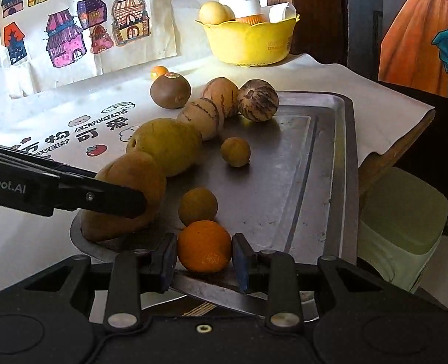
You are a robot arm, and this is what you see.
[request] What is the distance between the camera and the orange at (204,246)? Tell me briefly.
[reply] Approximately 13.6 centimetres.
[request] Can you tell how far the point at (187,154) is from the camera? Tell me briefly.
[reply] Estimated at 23.7 centimetres.
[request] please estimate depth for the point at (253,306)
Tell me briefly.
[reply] Maybe 12.0 centimetres.
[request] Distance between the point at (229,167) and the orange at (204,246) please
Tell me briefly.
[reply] 12.8 centimetres or so.
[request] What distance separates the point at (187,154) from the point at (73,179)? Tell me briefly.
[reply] Roughly 12.4 centimetres in a straight line.
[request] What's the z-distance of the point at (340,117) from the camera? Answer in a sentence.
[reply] I'd estimate 28.8 centimetres.
